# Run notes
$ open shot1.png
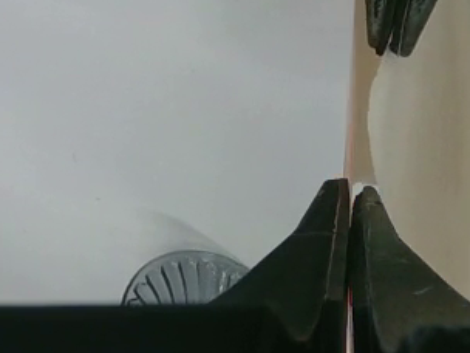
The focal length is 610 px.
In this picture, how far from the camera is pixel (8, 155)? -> 19.6 inches.
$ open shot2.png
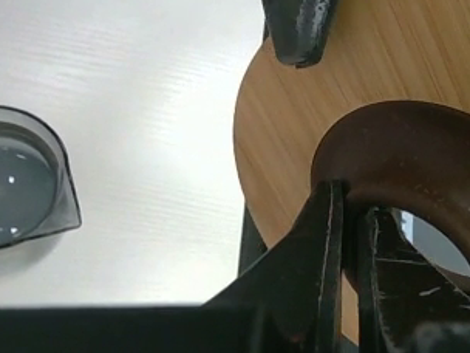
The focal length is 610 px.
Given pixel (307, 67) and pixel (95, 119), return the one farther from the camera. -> Pixel (95, 119).
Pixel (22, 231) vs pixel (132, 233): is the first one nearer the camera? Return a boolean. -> True
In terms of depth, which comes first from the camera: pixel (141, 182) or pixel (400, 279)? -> Pixel (400, 279).
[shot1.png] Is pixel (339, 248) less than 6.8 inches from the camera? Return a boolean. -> True
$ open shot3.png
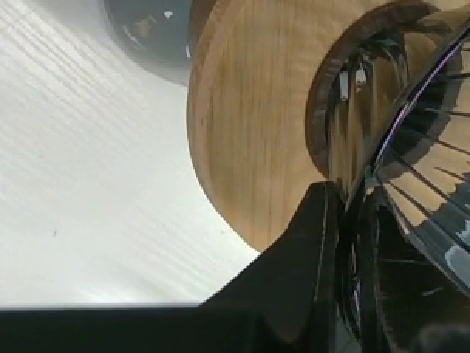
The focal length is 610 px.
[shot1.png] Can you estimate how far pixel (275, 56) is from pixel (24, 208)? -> 8.9 inches.
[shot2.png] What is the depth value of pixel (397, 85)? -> 4.7 inches.
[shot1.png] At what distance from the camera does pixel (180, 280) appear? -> 17.9 inches.
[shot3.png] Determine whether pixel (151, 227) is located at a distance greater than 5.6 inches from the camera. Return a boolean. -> True
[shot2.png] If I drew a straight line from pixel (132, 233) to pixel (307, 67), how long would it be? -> 13.8 inches.
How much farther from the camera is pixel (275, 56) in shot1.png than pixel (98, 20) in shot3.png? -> 6.1 inches.
